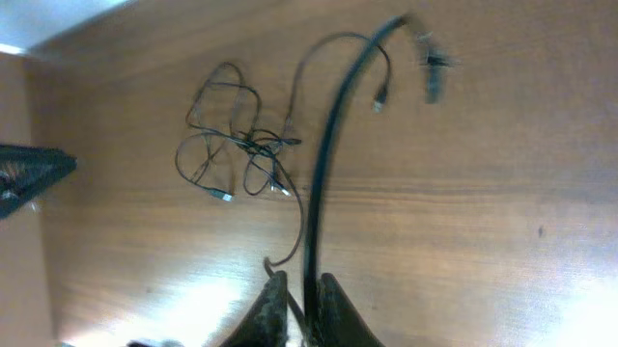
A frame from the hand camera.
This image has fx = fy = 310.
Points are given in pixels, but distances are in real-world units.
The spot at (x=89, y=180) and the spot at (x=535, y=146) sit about 34.3 inches from each other.
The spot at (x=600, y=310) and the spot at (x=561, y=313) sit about 1.3 inches from each other.
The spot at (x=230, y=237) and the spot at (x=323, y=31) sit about 14.5 inches from each other.
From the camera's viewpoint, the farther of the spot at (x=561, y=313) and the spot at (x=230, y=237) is the spot at (x=230, y=237).
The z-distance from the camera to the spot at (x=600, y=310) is 12.8 inches.
